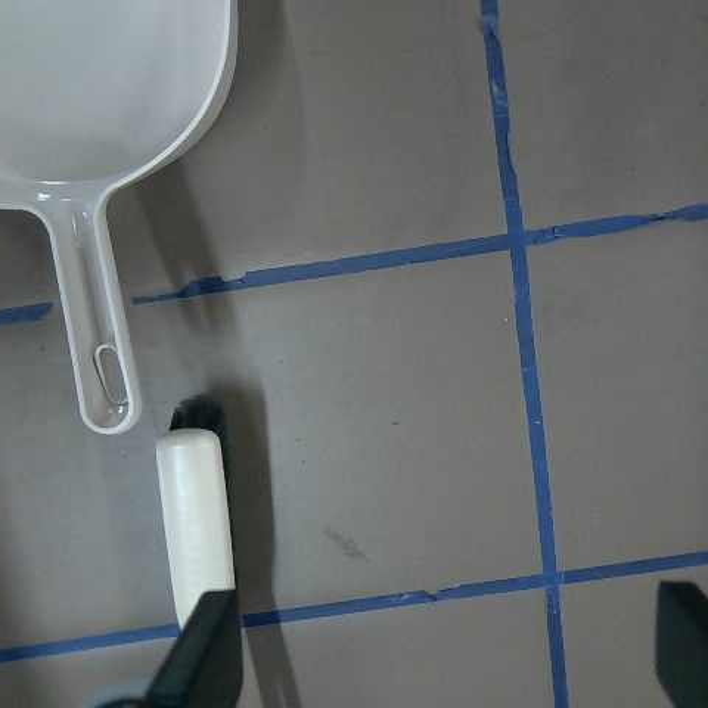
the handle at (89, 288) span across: 3.1 cm
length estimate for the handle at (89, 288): 13.1 cm
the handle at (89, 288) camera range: 37.5 cm
